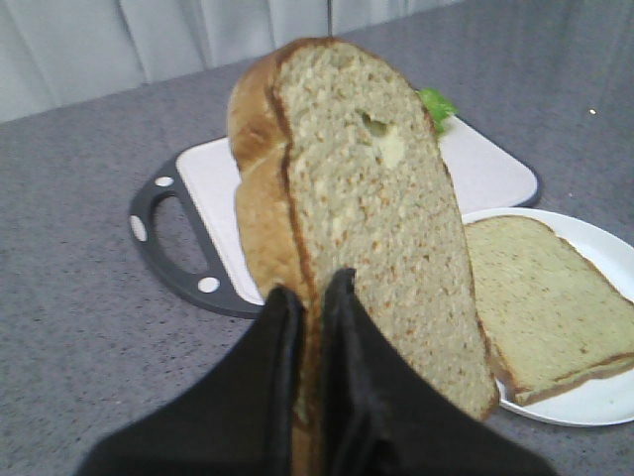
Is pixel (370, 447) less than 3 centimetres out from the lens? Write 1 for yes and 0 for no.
0

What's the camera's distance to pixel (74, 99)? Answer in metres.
Maybe 0.631 metres.

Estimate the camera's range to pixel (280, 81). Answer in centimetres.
The camera is 12.7 centimetres from pixel (280, 81).

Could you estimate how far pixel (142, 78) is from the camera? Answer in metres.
0.653 metres.

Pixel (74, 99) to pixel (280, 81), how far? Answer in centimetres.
Somewhere around 60.0 centimetres.

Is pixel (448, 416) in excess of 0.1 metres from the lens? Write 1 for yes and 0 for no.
0

